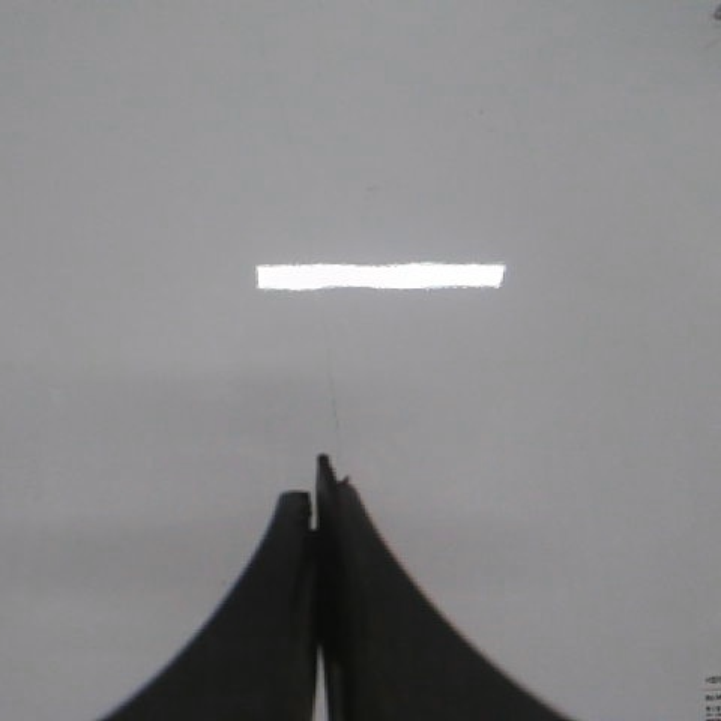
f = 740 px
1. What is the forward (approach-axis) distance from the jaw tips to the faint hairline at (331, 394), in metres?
Around 0.174 m.
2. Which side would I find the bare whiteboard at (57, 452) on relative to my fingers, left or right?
Left.
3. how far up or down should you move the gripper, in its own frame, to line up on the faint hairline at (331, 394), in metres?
Down by 0.053 m.
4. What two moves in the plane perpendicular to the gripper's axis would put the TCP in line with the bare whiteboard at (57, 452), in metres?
Left by 0.108 m, down by 0.080 m.
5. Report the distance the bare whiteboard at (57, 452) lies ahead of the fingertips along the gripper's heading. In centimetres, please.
Around 17.4 cm.
